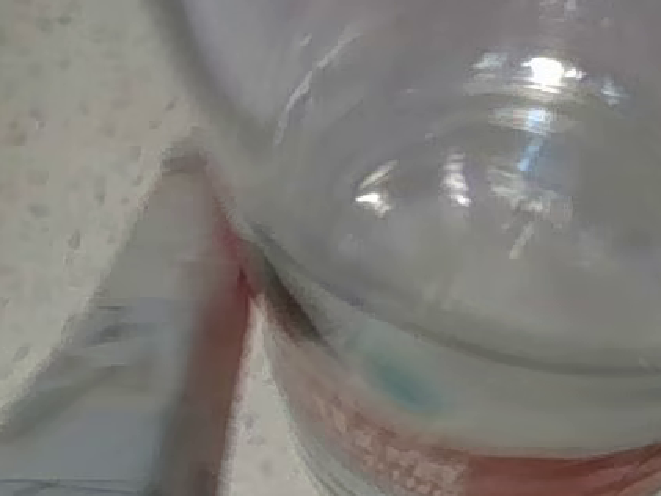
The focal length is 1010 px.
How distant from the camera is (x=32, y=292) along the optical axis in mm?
195

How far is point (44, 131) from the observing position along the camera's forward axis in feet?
0.688

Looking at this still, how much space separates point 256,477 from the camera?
17.6 cm

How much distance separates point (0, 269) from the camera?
19.8cm

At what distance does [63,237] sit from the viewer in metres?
0.200

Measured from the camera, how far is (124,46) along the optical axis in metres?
0.218
